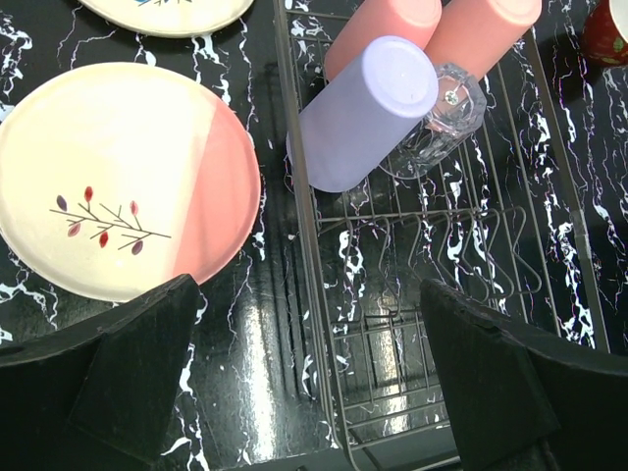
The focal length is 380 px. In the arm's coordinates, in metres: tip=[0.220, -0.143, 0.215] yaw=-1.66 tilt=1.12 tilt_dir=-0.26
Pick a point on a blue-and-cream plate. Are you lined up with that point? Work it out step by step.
Blue-and-cream plate: pixel (169, 19)
Spot straight below the gripper: (235, 309)
Offset right in the image: about -0.080 m
Offset up in the image: about 0.270 m
Image right, in the arm's axes = (cos(yaw), sin(yaw)) = (cos(-1.66), sin(-1.66)) = (-0.089, -0.996)
Image up, in the arm's axes = (-sin(yaw), cos(yaw)) = (0.996, -0.089)
Move = offset right * image right + offset up * image up = -0.080 * (-0.089, -0.996) + 0.270 * (0.996, -0.089) = (0.276, 0.056) m
New position = tip + move = (0.220, -0.143) + (0.276, 0.056) = (0.496, -0.087) m
Length of the move = sqrt(0.276^2 + 0.056^2) = 0.282 m
Lined up (within 0.02 m)? 0.282 >= 0.02, so no
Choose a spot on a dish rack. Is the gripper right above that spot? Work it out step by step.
Dish rack: pixel (378, 237)
Spot straight below the gripper: (235, 309)
Offset right in the image: about 0.143 m
Offset up in the image: about 0.077 m
Image right, in the arm's axes = (cos(yaw), sin(yaw)) = (cos(-1.66), sin(-1.66)) = (-0.089, -0.996)
Image up, in the arm's axes = (-sin(yaw), cos(yaw)) = (0.996, -0.089)
Move = offset right * image right + offset up * image up = 0.143 * (-0.089, -0.996) + 0.077 * (0.996, -0.089) = (0.064, -0.149) m
New position = tip + move = (0.220, -0.143) + (0.064, -0.149) = (0.284, -0.292) m
Length of the move = sqrt(0.064^2 + (-0.149)^2) = 0.162 m
Lined up (within 0.02 m)? 0.162 >= 0.02, so no
